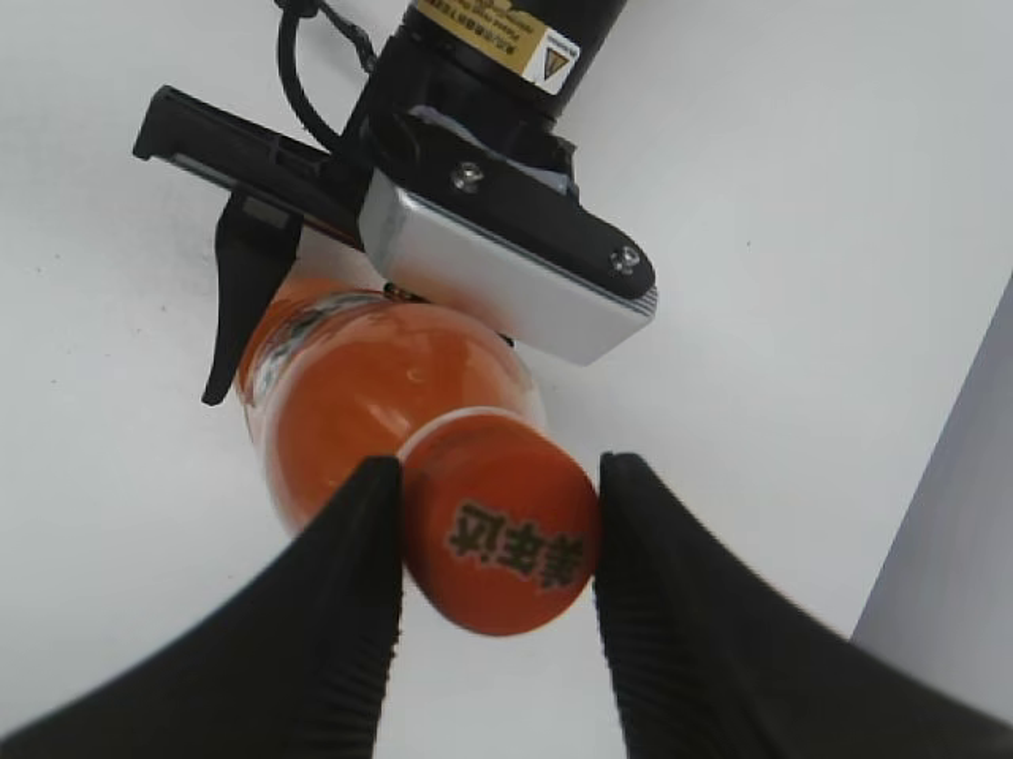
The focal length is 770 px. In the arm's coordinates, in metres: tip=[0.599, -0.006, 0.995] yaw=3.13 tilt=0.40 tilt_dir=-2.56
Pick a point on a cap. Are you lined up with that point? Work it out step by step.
Cap: at (499, 539)
Spot straight below the gripper: (502, 514)
Error right in the picture: about -0.005 m
Error up in the picture: about 0.003 m
Picture right, in the arm's axes = (cos(yaw), sin(yaw)) = (cos(3.13), sin(3.13)) = (-1.000, 0.012)
Picture up, in the arm's axes = (-sin(yaw), cos(yaw)) = (-0.012, -1.000)
Move = error right * picture right + error up * picture up = -0.005 * (-1.000, 0.012) + 0.003 * (-0.012, -1.000) = (0.005, -0.003) m
Goal = tip + move = (0.599, -0.006) + (0.005, -0.003) = (0.604, -0.009) m
Distance to move = sqrt(0.005^2 + (-0.003)^2) = 0.006 m
Lined up (within 0.02 m)? 0.006 < 0.02, so yes
